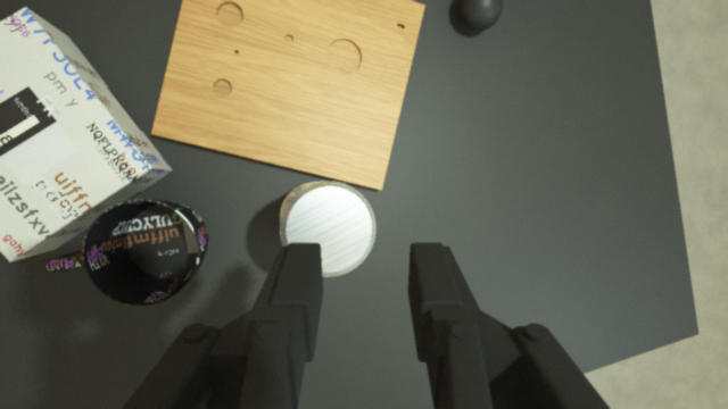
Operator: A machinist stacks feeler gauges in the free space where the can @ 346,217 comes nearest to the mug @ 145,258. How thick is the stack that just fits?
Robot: approx. 0.060 metres
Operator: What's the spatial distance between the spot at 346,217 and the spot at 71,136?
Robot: approx. 0.208 metres
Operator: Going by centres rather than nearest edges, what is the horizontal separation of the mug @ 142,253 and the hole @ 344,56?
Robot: approx. 0.230 metres
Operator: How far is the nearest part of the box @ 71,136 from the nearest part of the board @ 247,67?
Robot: approx. 0.007 metres
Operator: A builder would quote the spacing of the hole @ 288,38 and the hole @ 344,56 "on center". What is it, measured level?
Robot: approx. 0.052 metres
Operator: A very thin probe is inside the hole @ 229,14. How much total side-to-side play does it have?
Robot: approx. 0.023 metres
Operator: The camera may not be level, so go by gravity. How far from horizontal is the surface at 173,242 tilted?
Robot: approx. 0 degrees
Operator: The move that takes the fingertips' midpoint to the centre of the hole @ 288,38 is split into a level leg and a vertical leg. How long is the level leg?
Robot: approx. 0.157 metres
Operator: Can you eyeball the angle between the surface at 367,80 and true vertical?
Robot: approx. 90 degrees
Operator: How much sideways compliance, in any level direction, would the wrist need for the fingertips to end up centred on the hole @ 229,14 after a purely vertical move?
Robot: approx. 0.186 metres
